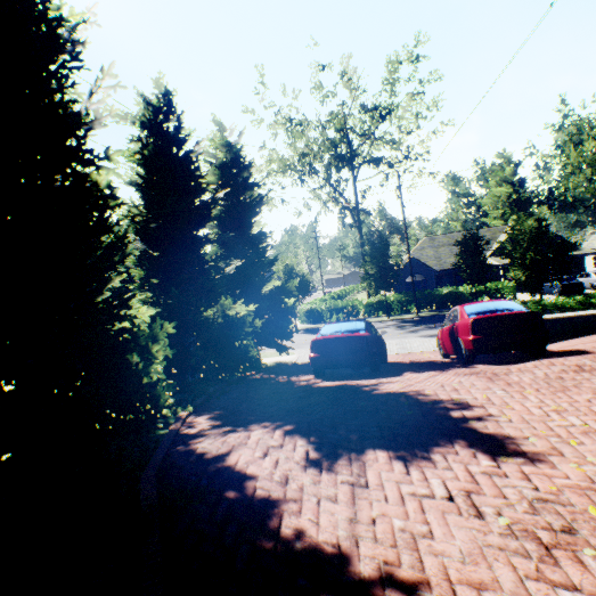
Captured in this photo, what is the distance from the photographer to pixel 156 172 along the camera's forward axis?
1160cm

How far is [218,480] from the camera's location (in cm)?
485

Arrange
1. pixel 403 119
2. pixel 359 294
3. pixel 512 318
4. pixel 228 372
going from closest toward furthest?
pixel 512 318
pixel 228 372
pixel 403 119
pixel 359 294

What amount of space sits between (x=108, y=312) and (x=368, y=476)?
571cm

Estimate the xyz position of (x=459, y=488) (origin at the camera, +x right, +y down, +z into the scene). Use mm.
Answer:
(1685, 1964, 3880)

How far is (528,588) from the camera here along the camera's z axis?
264 centimetres

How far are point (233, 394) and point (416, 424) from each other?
5659 mm

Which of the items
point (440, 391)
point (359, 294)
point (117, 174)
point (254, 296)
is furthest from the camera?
point (359, 294)

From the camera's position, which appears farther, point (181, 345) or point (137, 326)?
point (181, 345)

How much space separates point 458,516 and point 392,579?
95 cm

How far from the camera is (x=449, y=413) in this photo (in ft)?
19.0

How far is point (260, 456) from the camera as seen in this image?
534 cm

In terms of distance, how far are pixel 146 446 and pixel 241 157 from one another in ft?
45.1

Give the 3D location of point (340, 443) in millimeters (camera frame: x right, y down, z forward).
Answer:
(606, 2059, 5338)

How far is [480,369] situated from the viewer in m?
8.07

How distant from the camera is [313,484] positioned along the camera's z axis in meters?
4.40

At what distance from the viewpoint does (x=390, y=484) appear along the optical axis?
4147 mm

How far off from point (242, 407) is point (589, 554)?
21.5 ft

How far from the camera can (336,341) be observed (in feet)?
33.2

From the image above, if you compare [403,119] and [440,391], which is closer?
[440,391]

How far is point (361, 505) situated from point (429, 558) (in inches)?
36.1

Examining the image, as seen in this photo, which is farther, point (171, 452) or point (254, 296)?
point (254, 296)

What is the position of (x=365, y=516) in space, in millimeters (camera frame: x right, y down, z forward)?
(659, 2116, 3689)
